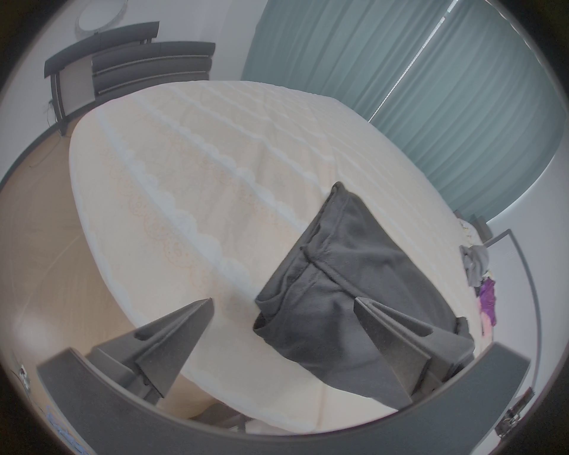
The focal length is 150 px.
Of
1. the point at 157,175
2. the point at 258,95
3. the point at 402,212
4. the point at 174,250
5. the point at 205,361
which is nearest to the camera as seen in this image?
the point at 205,361

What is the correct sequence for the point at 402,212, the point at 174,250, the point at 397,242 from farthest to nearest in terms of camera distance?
the point at 402,212 → the point at 397,242 → the point at 174,250

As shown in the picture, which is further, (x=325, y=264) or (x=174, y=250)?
(x=325, y=264)

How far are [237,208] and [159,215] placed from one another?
2.59 inches

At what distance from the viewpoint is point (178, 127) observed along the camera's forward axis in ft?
0.519

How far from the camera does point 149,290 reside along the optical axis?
0.248ft

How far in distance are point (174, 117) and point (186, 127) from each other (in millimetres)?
44

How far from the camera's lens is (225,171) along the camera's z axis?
149 millimetres

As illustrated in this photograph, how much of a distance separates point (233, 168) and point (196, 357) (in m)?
0.166

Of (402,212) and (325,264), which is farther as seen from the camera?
(402,212)

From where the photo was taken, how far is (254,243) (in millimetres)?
123

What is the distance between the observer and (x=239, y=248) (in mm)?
116

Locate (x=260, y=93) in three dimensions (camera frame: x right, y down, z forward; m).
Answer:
(-0.067, -0.378, 0.345)

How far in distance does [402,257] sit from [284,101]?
0.477 m

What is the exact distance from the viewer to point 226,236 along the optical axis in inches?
4.58

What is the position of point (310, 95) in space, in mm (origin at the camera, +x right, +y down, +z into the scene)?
(132, -657, 612)

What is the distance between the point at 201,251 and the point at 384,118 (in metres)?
1.741

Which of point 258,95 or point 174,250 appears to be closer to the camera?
point 174,250

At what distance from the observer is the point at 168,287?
8.2 centimetres

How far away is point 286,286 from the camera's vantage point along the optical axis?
0.106 meters

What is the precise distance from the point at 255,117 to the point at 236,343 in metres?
0.327

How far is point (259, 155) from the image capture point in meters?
0.183

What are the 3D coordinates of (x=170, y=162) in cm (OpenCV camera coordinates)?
(-11.6, -6.6, 12.7)
